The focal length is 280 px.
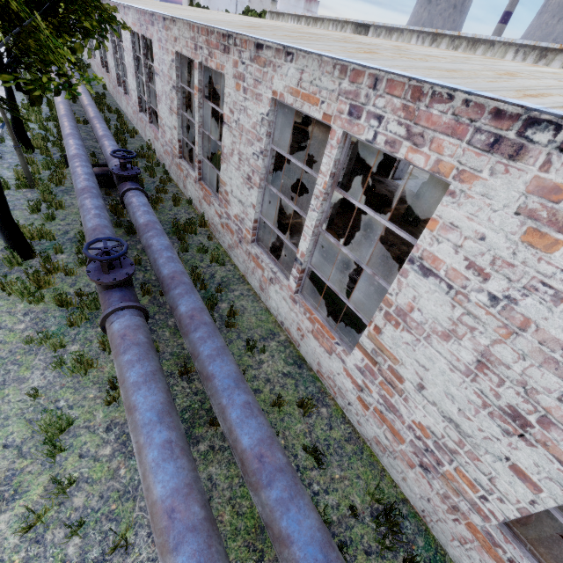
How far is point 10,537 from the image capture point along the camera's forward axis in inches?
132

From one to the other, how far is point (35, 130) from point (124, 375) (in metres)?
13.3

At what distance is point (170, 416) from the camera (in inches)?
139

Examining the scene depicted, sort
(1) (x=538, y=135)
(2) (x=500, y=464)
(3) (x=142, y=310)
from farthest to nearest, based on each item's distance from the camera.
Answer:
(3) (x=142, y=310) → (2) (x=500, y=464) → (1) (x=538, y=135)

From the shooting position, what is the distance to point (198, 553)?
2.64 metres

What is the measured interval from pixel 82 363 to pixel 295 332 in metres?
3.94

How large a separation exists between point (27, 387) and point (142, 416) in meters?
2.73

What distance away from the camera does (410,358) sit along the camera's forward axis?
12.5 feet

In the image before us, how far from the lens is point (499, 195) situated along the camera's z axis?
8.55 ft

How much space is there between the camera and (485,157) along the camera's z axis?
8.63 feet

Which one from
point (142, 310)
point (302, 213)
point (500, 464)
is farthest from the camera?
point (302, 213)

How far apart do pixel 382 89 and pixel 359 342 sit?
3.50 m

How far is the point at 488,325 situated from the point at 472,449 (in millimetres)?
1611

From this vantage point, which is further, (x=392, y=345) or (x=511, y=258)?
(x=392, y=345)

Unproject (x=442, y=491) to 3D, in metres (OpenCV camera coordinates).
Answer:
(2.21, 2.89, 3.88)

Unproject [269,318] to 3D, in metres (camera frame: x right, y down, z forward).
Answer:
(-0.29, 0.90, 6.78)

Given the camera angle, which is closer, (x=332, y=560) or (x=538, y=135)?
(x=538, y=135)

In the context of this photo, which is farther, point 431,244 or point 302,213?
point 302,213

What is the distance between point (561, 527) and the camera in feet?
14.7

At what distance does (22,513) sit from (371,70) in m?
6.93

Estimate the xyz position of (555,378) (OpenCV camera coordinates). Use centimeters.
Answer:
(249, 88, 256)

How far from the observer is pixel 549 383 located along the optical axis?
261 centimetres

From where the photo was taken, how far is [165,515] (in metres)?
2.82
